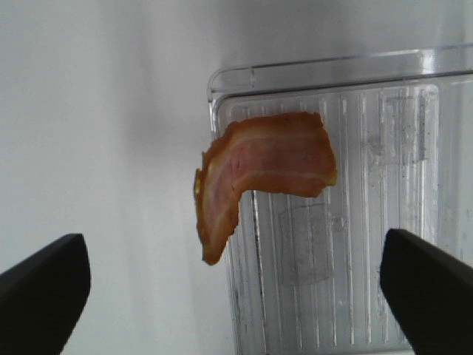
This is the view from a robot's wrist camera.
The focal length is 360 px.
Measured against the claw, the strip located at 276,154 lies right.
